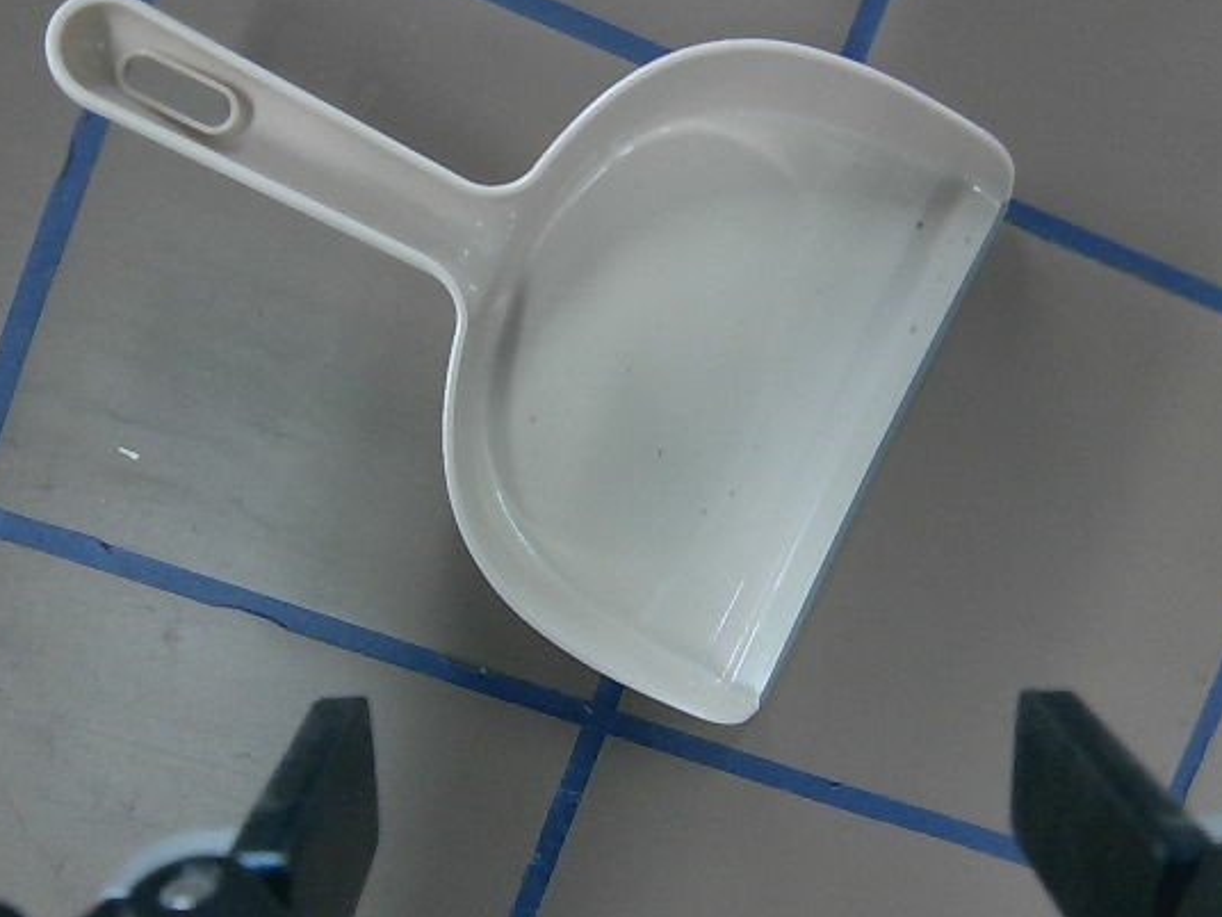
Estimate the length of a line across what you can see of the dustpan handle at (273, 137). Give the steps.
Real size ~ 3.2 cm
Endpoints: (250, 185), (298, 89)
Size in pixels = sqrt((298 - 250)**2 + (185 - 89)**2) = 107 px
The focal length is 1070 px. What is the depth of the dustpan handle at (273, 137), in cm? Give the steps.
Distance = focal length * real size / size in pixels = 1070 * 3.2 / 107 = 32.0 cm
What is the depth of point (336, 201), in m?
0.32
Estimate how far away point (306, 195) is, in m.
0.31
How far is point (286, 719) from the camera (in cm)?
39.2
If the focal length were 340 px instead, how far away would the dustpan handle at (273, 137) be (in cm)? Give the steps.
Distance = focal length * real size / size in pixels = 340 * 3.2 / 107 = 10.2 cm
